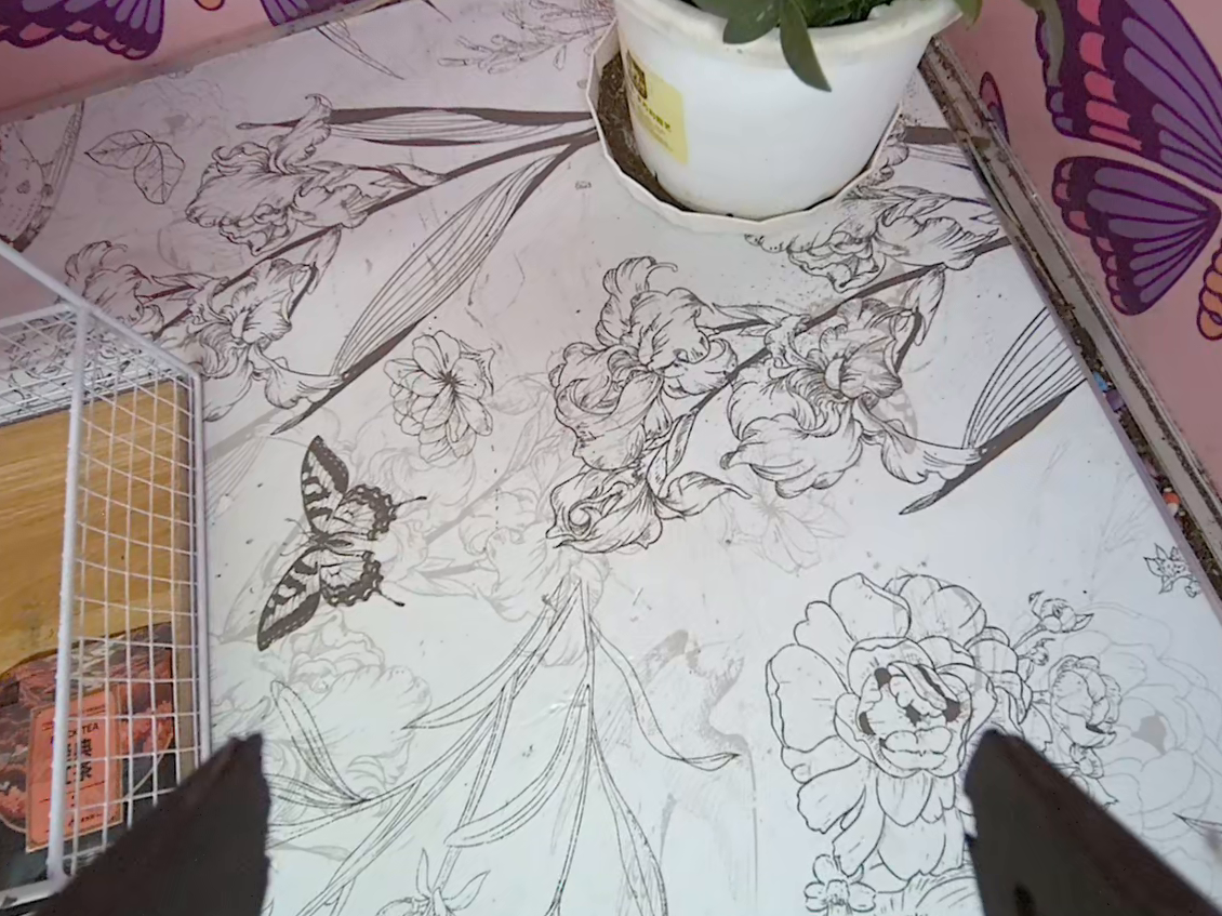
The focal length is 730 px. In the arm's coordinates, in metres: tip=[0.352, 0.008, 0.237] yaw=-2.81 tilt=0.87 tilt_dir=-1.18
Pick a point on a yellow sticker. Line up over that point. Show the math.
Yellow sticker: pixel (661, 113)
Where the gripper would land: (663, 731)
Offset right in the picture ≈ 0.005 m
Offset up in the picture ≈ 0.236 m
Picture right, in the arm's axes = (cos(yaw), sin(yaw)) = (cos(-2.81), sin(-2.81)) = (-0.946, -0.326)
Picture up, in the arm's axes = (-sin(yaw), cos(yaw)) = (0.326, -0.946)
Move = offset right × picture right + offset up × picture up = 0.005 × (-0.946, -0.326) + 0.236 × (0.326, -0.946) = (0.072, -0.225) m
Target = tip + move = (0.352, 0.008) + (0.072, -0.225) = (0.424, -0.217) m
Length of the move = √(0.072² + (-0.225)²) = 0.236 m
Already lined up (within 0.02 m)? 0.236 ≥ 0.02, so no
